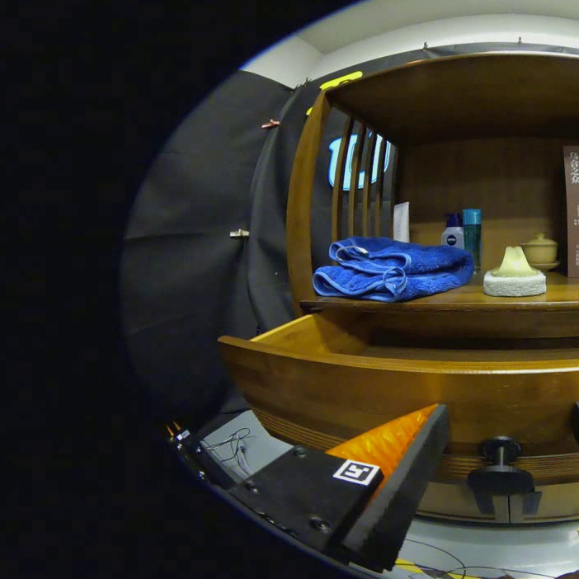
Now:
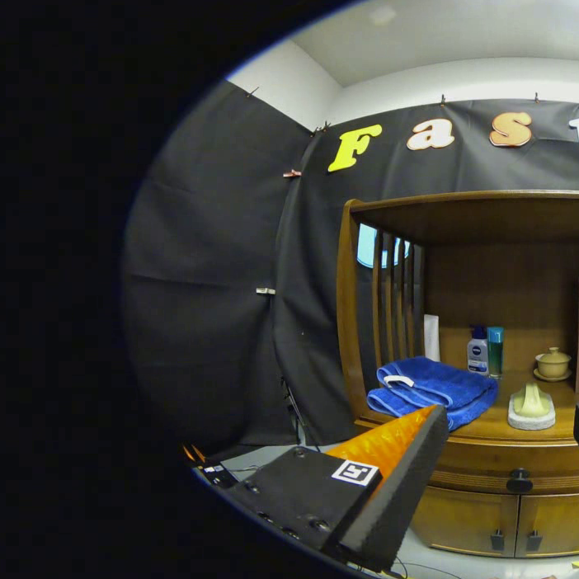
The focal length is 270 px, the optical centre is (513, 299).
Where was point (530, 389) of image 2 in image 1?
[511, 250]
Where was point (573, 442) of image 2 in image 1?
[574, 304]
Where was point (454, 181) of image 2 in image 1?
hidden
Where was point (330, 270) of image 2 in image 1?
hidden
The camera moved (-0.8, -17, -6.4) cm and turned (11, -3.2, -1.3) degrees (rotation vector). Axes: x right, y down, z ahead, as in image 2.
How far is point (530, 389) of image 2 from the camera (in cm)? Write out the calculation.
In image 1: (511, 250)
Lens distortion: too large to triangulate
Estimated depth ≈ 40.8 cm
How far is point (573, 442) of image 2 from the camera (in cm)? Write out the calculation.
In image 1: (574, 304)
Lens distortion: too large to triangulate
Estimated depth ≈ 32.0 cm
